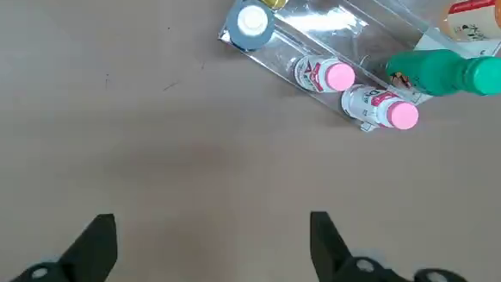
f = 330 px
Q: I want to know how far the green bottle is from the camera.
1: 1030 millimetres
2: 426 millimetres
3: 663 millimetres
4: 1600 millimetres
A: 2
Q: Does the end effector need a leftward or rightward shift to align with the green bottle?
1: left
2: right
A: 2
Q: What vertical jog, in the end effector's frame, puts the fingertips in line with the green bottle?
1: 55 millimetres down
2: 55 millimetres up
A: 2
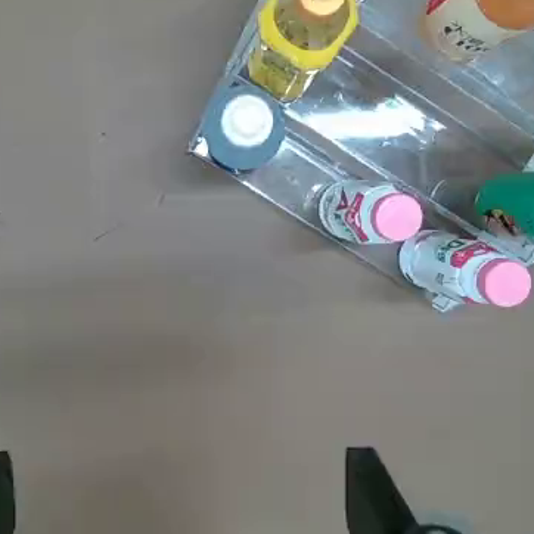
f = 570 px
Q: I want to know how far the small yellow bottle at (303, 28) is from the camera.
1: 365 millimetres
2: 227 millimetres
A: 1
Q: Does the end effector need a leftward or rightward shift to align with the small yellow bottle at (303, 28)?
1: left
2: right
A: 2
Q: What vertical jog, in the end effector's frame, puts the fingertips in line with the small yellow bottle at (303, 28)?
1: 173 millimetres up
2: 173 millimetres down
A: 1
